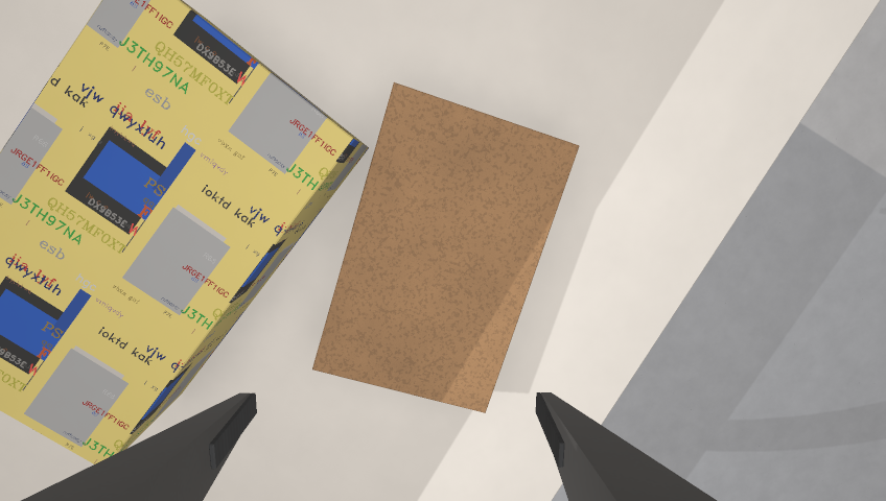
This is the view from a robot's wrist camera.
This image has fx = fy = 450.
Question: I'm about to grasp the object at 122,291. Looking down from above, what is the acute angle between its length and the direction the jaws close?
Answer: ~52 degrees

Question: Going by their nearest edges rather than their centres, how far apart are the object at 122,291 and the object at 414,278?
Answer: ~0.007 m

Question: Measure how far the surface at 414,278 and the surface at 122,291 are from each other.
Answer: ~0.175 m

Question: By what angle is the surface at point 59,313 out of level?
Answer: ~0 degrees

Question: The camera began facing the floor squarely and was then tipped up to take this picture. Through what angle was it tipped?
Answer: ~11 degrees

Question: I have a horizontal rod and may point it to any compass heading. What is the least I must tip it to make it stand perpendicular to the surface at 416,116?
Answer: ~90 degrees

